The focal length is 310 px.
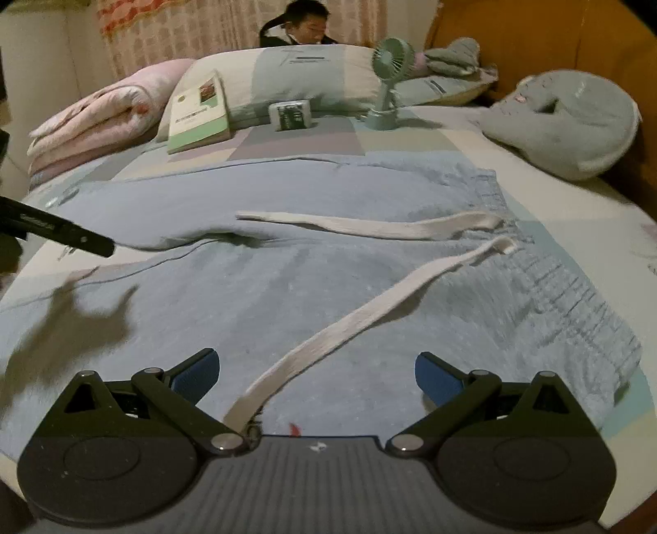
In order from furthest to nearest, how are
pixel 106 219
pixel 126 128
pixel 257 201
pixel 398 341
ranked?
1. pixel 126 128
2. pixel 106 219
3. pixel 257 201
4. pixel 398 341

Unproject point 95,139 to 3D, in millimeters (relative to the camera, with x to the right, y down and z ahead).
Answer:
(-840, -541, 826)

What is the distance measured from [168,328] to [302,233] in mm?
141

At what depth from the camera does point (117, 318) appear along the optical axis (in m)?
0.231

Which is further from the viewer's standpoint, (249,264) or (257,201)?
(257,201)

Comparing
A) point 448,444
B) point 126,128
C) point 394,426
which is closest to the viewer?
point 448,444

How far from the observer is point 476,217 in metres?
0.243

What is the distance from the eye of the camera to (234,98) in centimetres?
67.0

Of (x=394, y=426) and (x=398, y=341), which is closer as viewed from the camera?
(x=394, y=426)

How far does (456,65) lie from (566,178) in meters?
0.637

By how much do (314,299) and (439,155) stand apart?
1.196 ft

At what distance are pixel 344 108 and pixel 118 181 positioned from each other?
55.2cm

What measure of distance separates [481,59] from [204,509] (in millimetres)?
1218

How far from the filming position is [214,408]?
0.540ft

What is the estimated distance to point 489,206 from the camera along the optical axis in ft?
0.864

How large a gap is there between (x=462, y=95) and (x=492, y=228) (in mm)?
792

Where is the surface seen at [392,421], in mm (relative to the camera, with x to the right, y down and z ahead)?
(39, 74, 150)

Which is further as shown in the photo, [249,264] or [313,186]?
[313,186]

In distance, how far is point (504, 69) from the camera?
2.098 feet

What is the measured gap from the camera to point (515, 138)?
41.3 cm

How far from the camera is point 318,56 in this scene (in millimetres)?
653

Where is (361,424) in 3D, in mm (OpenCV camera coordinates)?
(23, 76, 151)

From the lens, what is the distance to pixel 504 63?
2.078 feet
